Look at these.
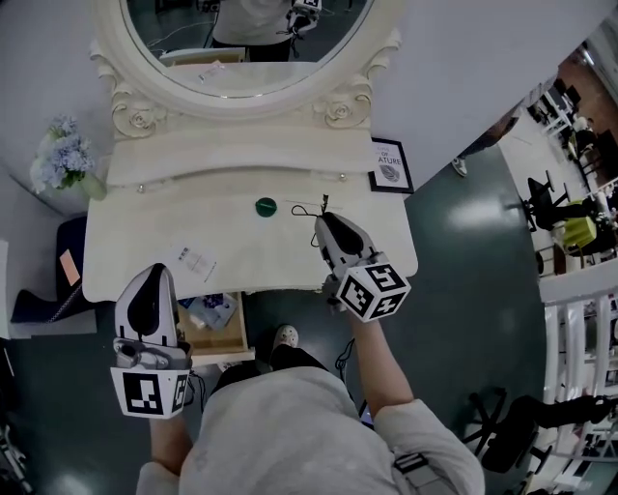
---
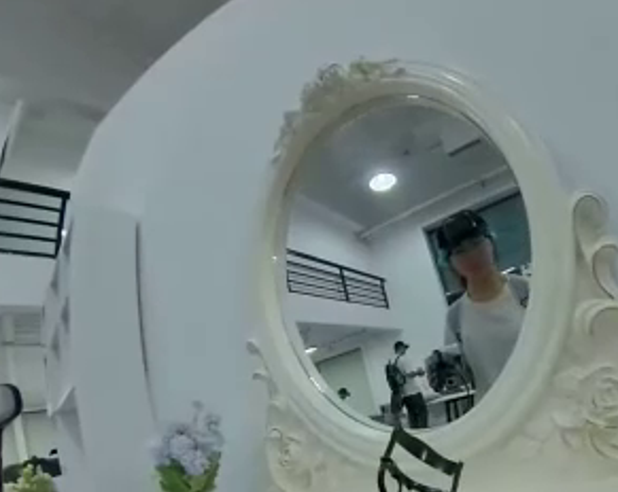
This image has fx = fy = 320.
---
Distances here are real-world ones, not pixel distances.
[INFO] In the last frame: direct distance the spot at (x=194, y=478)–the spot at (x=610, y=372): 658mm.
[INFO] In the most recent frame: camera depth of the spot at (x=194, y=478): 480mm.
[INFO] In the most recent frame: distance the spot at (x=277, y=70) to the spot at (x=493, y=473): 949mm.
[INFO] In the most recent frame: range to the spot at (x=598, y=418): 204mm.
